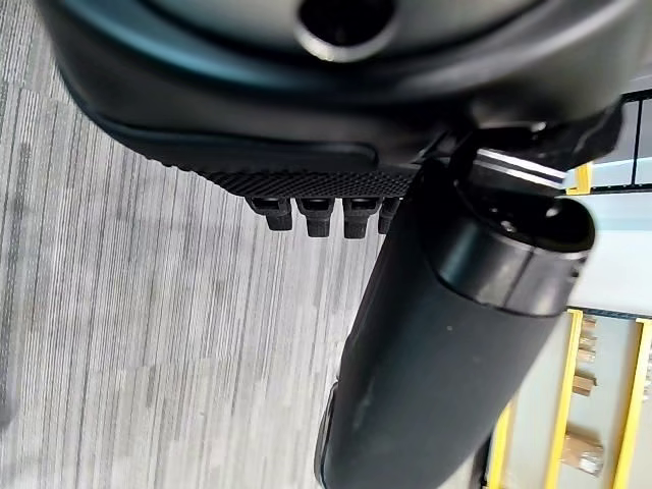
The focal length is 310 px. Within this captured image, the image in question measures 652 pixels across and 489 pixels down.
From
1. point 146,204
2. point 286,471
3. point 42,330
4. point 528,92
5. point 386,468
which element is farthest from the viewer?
point 286,471

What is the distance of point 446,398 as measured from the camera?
2.37 inches

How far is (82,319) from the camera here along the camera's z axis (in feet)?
1.758

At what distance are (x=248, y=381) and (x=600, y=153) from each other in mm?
886

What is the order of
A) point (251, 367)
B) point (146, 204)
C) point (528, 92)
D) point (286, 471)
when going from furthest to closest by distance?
point (286, 471), point (251, 367), point (146, 204), point (528, 92)

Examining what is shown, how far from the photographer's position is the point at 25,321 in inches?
18.92

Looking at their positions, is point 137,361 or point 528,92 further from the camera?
point 137,361

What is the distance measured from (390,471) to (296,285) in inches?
33.90

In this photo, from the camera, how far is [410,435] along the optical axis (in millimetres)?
65

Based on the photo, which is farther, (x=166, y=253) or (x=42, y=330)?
(x=166, y=253)

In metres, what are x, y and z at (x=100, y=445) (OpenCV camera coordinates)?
(-0.449, 0.355, 0.569)

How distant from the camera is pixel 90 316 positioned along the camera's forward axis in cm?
54.5

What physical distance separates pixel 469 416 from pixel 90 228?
0.664m

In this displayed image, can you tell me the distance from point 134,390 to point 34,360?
17.7 centimetres

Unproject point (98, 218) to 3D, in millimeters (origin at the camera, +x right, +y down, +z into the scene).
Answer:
(-427, -65, 542)

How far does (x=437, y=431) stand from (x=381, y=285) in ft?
0.107

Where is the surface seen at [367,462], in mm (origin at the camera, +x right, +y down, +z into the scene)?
(6, 47, 71)

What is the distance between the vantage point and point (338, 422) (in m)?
0.072

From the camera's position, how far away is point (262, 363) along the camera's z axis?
33.32 inches

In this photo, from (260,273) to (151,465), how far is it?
467mm

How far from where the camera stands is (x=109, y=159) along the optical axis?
546 millimetres

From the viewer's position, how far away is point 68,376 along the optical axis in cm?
52.7

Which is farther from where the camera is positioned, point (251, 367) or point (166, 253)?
point (251, 367)
